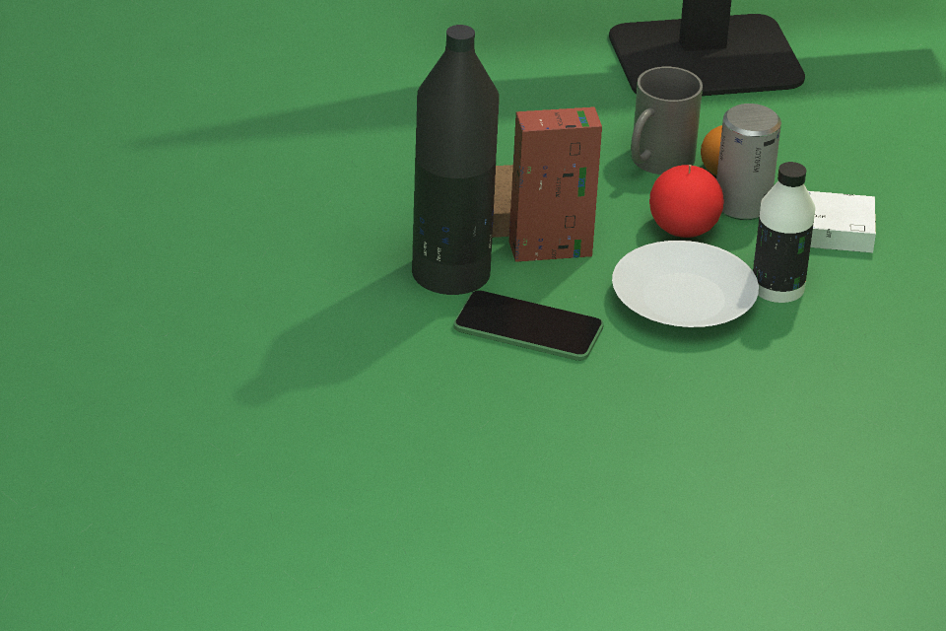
Question: For this image, determine the depth of the box at pixel x=555, y=183. Give it in metres. Round it.
Answer: 3.2 m

Question: Say which is more distant from the camera: the point at x=6, y=58 or the point at x=710, y=513.
Answer: the point at x=6, y=58

Question: For this image, determine the depth of the plate at pixel x=685, y=283. Give it in metres. Round it.
Answer: 3.2 m

Question: Checking: how far is the point at x=897, y=498 from my camera right now, in metres? Round it.
Answer: 2.9 m

